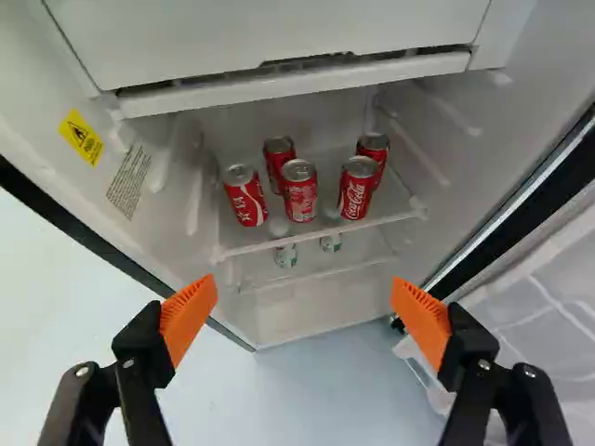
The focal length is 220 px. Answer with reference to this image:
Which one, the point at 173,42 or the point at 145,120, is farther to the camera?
the point at 145,120

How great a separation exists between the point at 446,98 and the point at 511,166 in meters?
0.13

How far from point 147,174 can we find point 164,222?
0.05m

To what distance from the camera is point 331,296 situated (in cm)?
68.2

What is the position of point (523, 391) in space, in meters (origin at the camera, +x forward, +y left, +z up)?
(0.091, -0.093, -0.068)

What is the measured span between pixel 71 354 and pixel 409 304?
95.9 cm

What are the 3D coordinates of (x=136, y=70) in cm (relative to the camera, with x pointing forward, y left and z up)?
(16.0, 12.7, 12.1)

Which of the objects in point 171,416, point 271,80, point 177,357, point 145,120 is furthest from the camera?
point 171,416

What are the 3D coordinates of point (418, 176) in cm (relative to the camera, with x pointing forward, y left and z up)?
(41.1, -20.7, 10.5)

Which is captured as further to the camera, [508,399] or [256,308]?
[256,308]

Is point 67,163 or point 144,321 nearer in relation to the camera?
point 144,321

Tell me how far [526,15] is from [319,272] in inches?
18.90

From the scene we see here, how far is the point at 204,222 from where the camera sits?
0.36 m

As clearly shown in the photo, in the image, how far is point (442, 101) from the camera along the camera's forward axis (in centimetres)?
32.0

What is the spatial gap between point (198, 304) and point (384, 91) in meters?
0.51

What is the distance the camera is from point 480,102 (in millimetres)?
267

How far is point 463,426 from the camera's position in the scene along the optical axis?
0.08 meters

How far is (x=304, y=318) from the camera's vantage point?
65.4 cm

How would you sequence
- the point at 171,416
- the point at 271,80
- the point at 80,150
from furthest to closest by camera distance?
1. the point at 171,416
2. the point at 271,80
3. the point at 80,150

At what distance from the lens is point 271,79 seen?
7.70 inches

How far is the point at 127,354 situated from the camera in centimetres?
10.0

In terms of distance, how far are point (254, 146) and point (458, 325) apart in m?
0.52

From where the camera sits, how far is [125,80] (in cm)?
16.3
